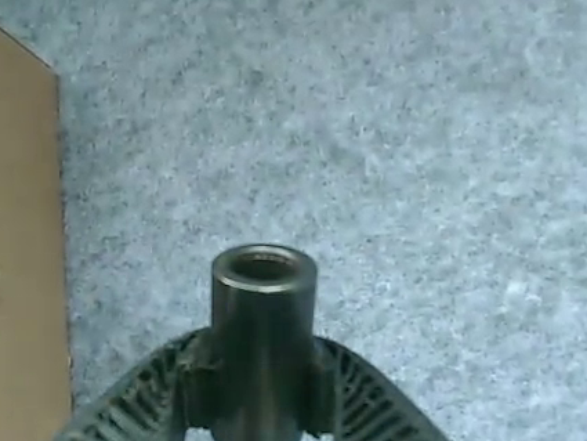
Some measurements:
Query: Need depth of the black sleeve at (263, 300) from the camera. No need to be exact.
Result: 10 cm
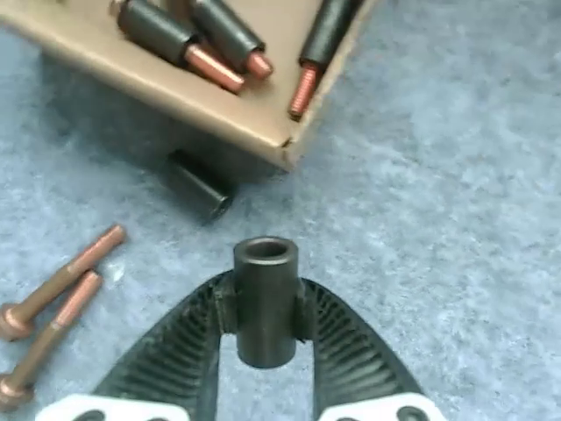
Query: Need depth of the black sleeve at (265, 307) from the camera. No need to be exact.
Result: 11 cm
